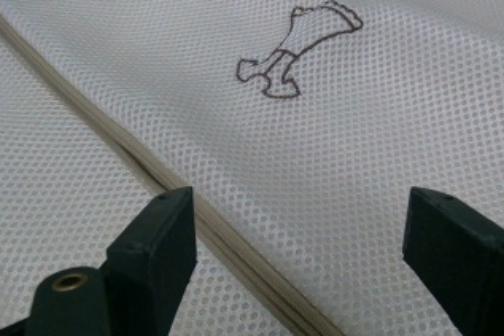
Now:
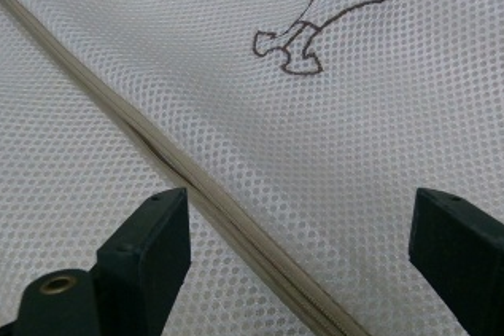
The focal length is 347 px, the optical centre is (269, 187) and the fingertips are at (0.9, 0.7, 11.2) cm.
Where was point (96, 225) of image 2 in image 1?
[90, 239]
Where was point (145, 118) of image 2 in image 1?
[136, 140]
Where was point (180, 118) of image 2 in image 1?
[168, 139]
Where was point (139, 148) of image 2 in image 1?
[130, 168]
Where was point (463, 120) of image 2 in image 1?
[428, 137]
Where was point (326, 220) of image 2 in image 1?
[303, 230]
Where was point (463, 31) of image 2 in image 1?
[426, 57]
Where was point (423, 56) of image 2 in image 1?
[392, 80]
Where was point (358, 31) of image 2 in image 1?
[332, 58]
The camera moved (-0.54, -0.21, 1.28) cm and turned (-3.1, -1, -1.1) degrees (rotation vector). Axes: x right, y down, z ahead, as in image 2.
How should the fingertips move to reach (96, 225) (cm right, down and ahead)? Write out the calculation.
In image 1: (90, 239)
Lens distortion: small
With the camera's turn undone = (90, 239) rotated by (3.1, 1, 1.1) degrees = (98, 216)
Shift in y = 216 - 225 = -9 px, too small to triangulate
Estimated depth ≈ 14.9 cm
Right of the camera = (x - centre x) · depth / focal length = (96 - 269) · 14.9 / 347 = -7.4 cm
Down from the camera = (y - centre y) · depth / focal length = (225 - 187) · 14.9 / 347 = 1.6 cm
From the fingertips = (right, down, depth) - fingertips = (-7.4, 1.6, 14.9) - (0.9, 0.7, 11.2) = (-8.3, 0.9, 3.7) cm
Between the fingers? no
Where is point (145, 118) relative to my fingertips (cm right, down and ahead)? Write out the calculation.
In image 1: (136, 140)
Lens distortion: small
With the camera's turn undone = (136, 140) rotated by (3.1, 1, 1.1) degrees = (143, 119)
Shift in x = 143 - 145 = -2 px, too small to triangulate
Estimated depth ≈ 16.4 cm
Right of the camera = (x - centre x) · depth / focal length = (145 - 269) · 16.4 / 347 = -5.9 cm
Down from the camera = (y - centre y) · depth / focal length = (118 - 187) · 16.4 / 347 = -3.3 cm
From the fingertips = (right, down, depth) - fingertips = (-5.9, -3.3, 16.4) - (0.9, 0.7, 11.2) = (-6.8, -4.0, 5.2) cm
Between the fingers? no
